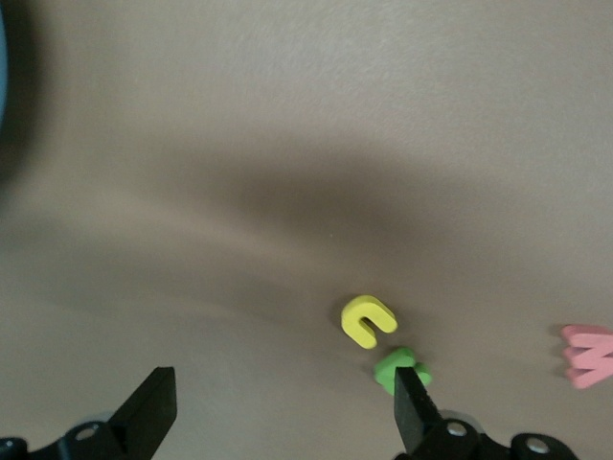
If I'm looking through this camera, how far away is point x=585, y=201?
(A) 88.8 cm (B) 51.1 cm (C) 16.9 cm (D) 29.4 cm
C
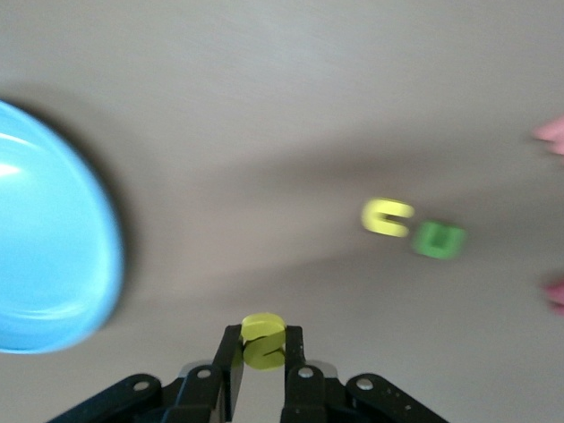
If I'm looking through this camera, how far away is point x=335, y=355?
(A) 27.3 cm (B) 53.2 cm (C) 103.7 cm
A
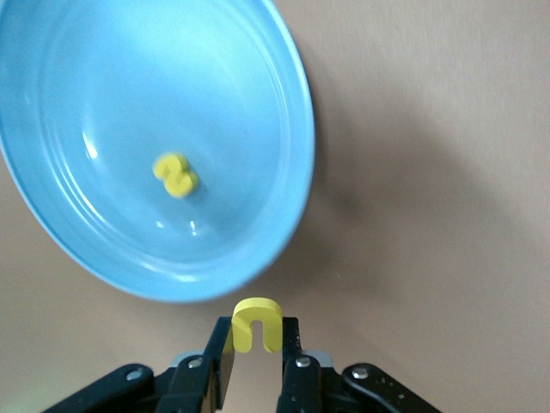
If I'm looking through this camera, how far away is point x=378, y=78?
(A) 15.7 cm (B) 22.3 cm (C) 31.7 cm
A
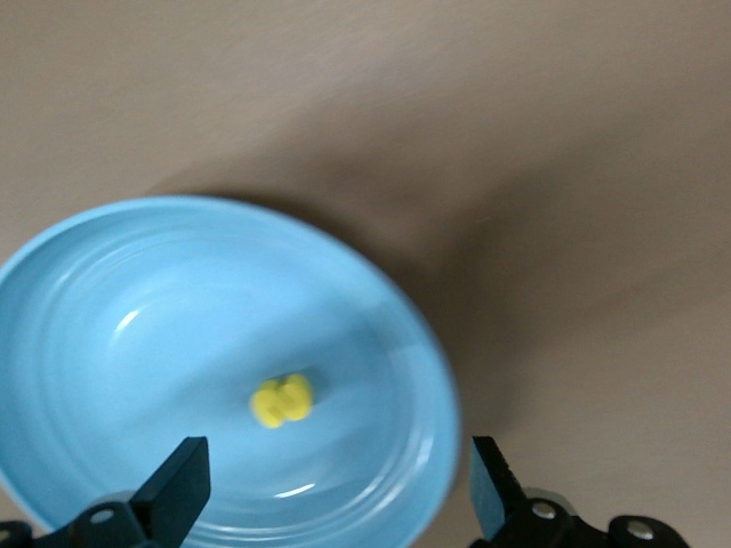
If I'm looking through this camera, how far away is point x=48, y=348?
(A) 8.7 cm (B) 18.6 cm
B
